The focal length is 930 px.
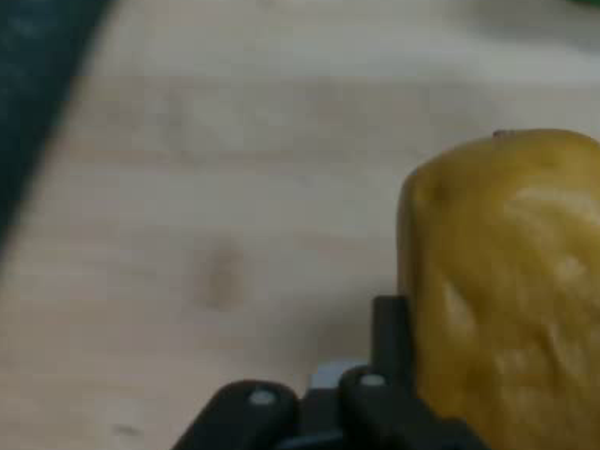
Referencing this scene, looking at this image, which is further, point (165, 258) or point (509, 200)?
point (165, 258)

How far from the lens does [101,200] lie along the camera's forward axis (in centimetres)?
28.5

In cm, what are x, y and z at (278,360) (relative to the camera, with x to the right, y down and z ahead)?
(-0.6, 3.9, 27.1)

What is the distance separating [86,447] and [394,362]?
0.149m

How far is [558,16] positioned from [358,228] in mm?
89

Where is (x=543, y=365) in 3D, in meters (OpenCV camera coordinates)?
(0.039, 0.022, 0.149)

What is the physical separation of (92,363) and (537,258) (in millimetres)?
163

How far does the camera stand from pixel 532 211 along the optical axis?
15.3 cm

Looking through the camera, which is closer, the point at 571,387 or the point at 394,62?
the point at 571,387

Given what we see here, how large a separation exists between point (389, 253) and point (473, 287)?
0.390 feet

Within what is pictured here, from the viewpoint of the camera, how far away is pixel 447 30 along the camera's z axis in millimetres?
281

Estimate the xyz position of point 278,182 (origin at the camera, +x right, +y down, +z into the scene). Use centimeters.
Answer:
(-0.6, -1.3, 28.0)

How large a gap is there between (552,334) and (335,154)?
5.48 inches

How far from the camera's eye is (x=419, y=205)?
167 millimetres

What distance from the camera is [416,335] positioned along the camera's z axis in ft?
0.518

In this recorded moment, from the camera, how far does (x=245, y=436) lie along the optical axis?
0.410 feet

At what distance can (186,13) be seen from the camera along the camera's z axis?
0.958 feet

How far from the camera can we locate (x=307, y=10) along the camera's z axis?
28.8 cm

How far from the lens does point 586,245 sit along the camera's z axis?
151 millimetres

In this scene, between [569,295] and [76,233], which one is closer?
[569,295]
